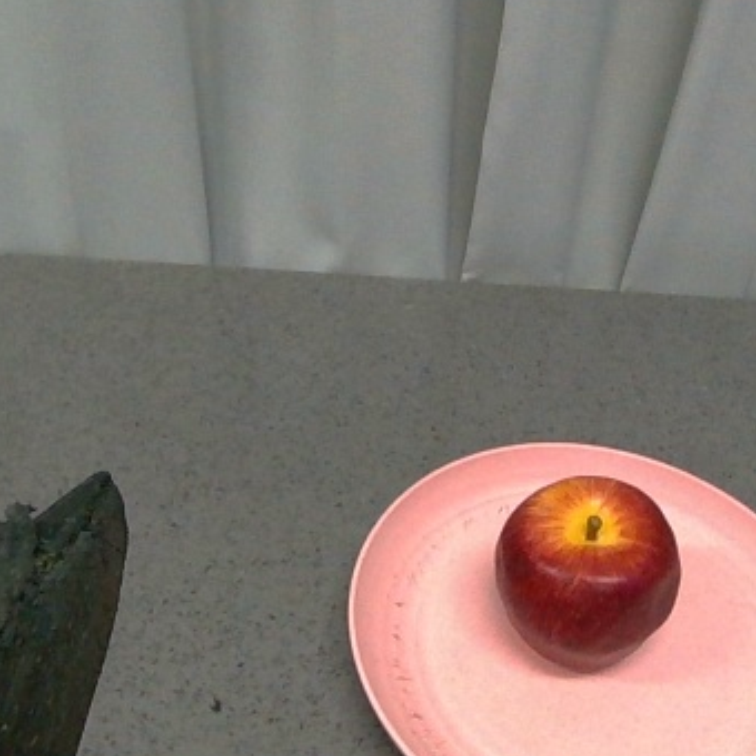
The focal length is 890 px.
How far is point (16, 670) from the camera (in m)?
0.075
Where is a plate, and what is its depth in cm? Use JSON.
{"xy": [699, 750], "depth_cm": 37.4}
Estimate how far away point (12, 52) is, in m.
0.622
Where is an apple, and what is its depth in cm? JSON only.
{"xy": [585, 554], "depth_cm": 37.3}
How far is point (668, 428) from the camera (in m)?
0.570
